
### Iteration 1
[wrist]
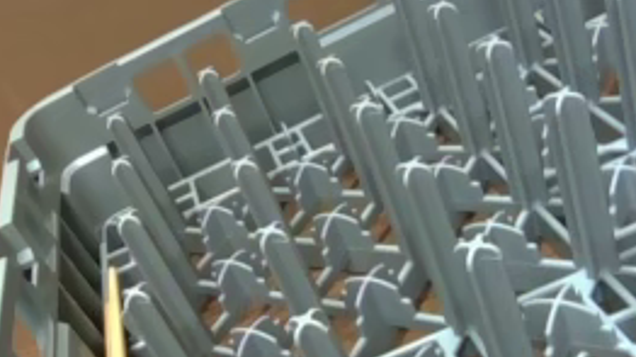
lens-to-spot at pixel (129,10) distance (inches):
22.6
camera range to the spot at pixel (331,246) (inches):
14.6
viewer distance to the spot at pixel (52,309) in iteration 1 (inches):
12.9

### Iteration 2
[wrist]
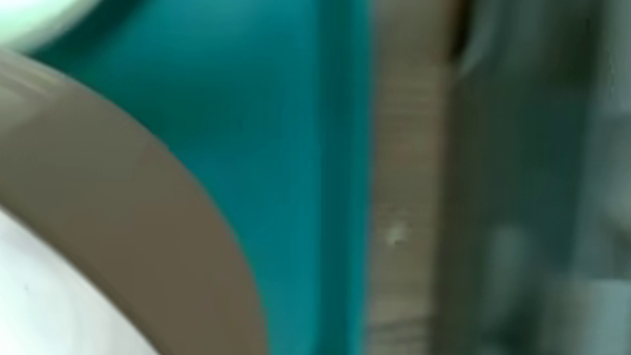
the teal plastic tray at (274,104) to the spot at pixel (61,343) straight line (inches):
4.3
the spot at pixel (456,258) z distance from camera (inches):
8.2
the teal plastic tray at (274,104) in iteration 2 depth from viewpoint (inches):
8.4
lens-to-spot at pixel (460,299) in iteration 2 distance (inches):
8.0
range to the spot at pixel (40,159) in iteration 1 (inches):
17.0
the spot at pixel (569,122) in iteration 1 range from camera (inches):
11.2
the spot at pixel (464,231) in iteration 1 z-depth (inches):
15.0
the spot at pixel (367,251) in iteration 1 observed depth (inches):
14.7
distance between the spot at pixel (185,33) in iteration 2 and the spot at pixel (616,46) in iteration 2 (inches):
5.1
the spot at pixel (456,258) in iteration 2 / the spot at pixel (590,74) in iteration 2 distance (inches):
3.7
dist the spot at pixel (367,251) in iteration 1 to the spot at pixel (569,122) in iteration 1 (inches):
4.7
